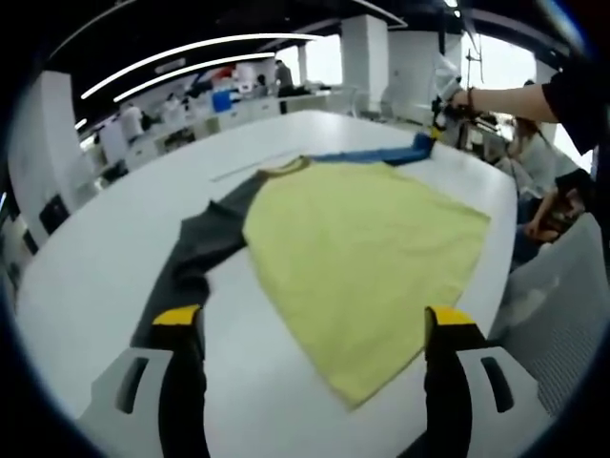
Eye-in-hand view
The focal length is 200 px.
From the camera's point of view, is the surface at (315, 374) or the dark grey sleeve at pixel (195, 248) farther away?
the dark grey sleeve at pixel (195, 248)

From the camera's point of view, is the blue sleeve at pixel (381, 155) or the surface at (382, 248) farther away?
the blue sleeve at pixel (381, 155)

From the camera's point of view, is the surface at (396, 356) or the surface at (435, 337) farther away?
the surface at (396, 356)

